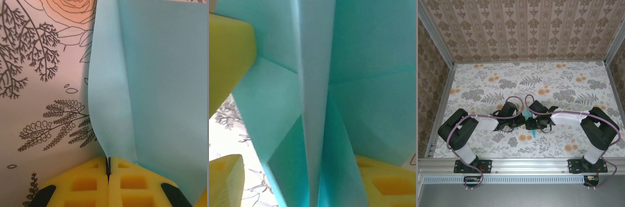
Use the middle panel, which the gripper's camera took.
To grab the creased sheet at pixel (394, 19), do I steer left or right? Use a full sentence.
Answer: Relative to the end effector, the creased sheet at pixel (394, 19) falls on the right.
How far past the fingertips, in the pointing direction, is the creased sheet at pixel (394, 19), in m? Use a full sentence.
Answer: Looking down the gripper's axis, the fingertips are behind the creased sheet at pixel (394, 19) by 0.009 m.
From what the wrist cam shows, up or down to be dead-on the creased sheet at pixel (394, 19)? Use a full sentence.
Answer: In image space, the end effector points at the creased sheet at pixel (394, 19) after moving up.
